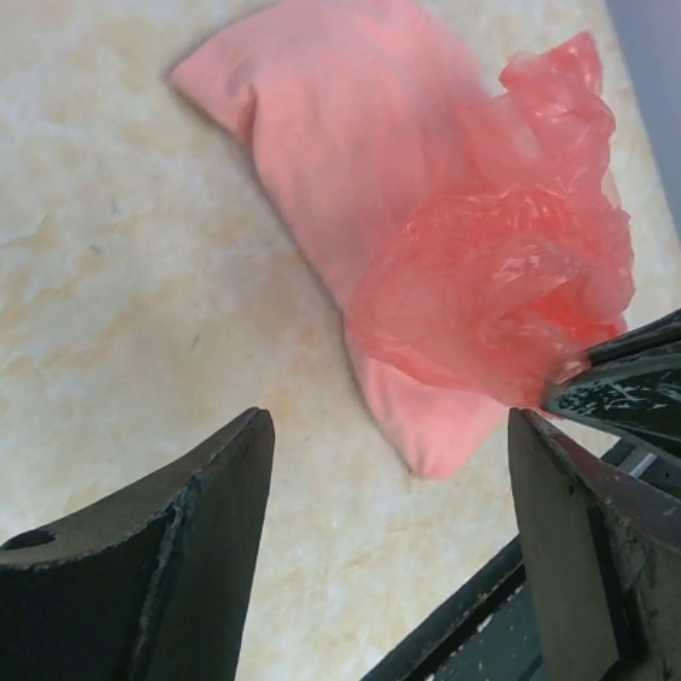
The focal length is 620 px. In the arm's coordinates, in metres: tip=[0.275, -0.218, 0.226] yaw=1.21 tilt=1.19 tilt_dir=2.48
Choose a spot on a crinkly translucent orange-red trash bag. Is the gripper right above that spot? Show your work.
Crinkly translucent orange-red trash bag: pixel (493, 291)
Going straight down, the gripper lands at: (138, 449)
Error right in the picture ≈ 0.065 m
Error up in the picture ≈ 0.051 m
Picture right, in the arm's axes = (cos(yaw), sin(yaw)) = (cos(1.21), sin(1.21)) = (0.353, 0.936)
Picture up, in the arm's axes = (-sin(yaw), cos(yaw)) = (-0.936, 0.353)
Move = error right × picture right + error up × picture up = 0.065 × (0.353, 0.936) + 0.051 × (-0.936, 0.353) = (-0.025, 0.079) m
Goal = tip + move = (0.275, -0.218) + (-0.025, 0.079) = (0.250, -0.139) m
Distance to move = √((-0.025)² + 0.079²) = 0.083 m
Lined up (within 0.02 m)? 0.083 ≥ 0.02, so no
